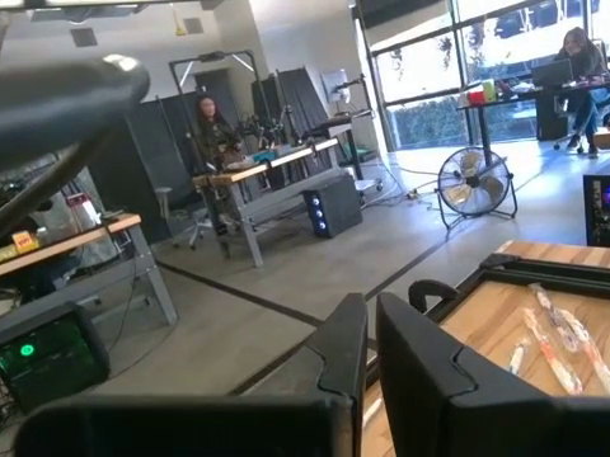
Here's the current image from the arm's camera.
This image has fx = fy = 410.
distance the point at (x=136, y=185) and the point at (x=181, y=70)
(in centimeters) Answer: 137.4 centimeters or so.
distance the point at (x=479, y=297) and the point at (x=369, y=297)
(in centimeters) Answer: 195.7 centimeters or so.
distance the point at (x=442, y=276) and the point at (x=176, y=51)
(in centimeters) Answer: 392.2 centimeters or so.
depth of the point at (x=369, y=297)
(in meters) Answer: The point at (x=369, y=297) sits about 2.669 meters away.
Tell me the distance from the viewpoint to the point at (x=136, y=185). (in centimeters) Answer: It's roughly 469.7 centimeters from the lens.
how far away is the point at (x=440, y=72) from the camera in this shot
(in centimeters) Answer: Depth: 488.9 centimeters.
